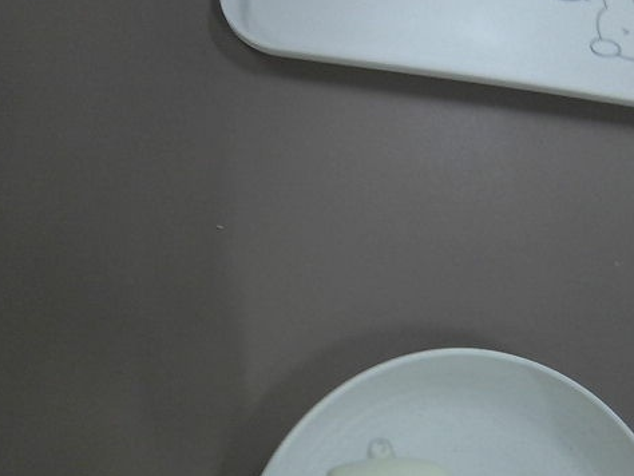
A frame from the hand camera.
Question: Need depth of pixel (175, 185) from the camera. (Unit: centimeters)
Answer: It's roughly 30.1cm from the lens.

Question: How much distance separates the camera from pixel (207, 174) (centimeters)?
Answer: I'd estimate 30.4cm.

Question: How far back from the lens is pixel (71, 190) (centimeters)?
Answer: About 29.5cm from the camera.

Question: Quick one: depth of pixel (503, 115) (centimeters)?
Answer: 32.9cm.

Question: Camera distance of pixel (242, 380) (centimeters)?
Answer: 27.8cm from the camera.

Question: What's the 3D distance pixel (587, 413) to pixel (207, 174) (centimeters)?
Answer: Roughly 20.6cm in a straight line.

